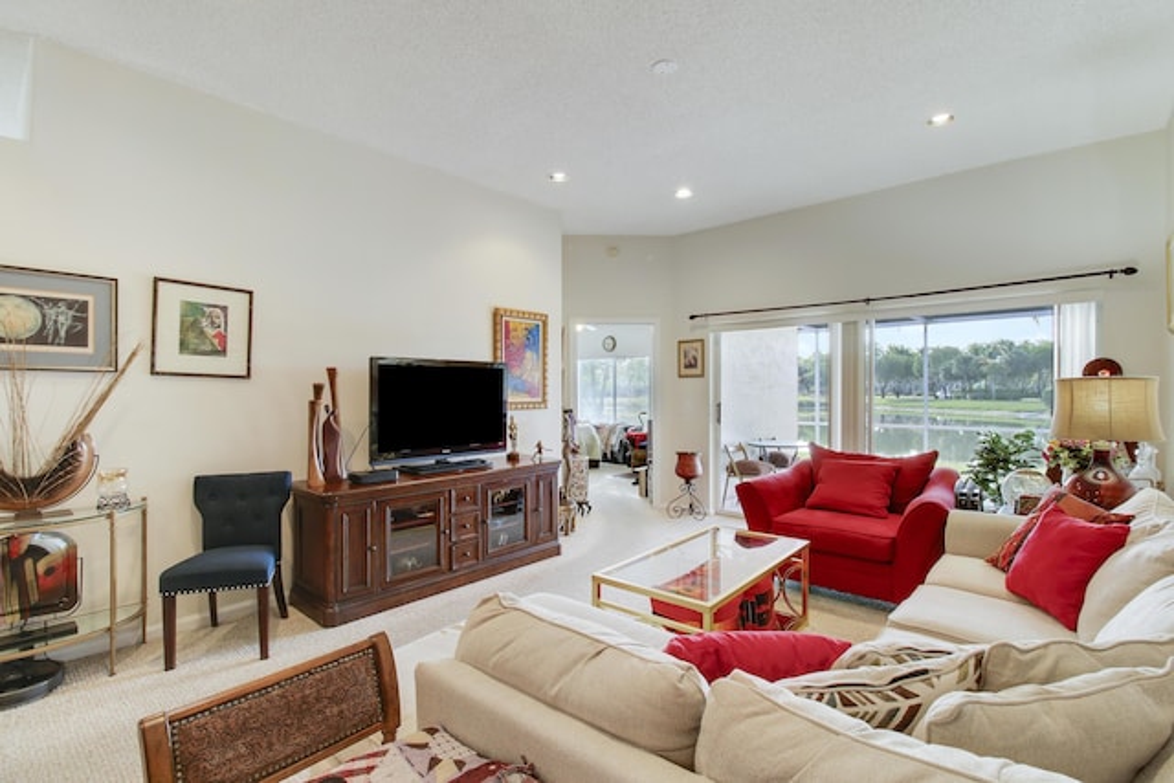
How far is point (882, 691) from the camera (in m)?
0.994
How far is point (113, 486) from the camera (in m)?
2.627
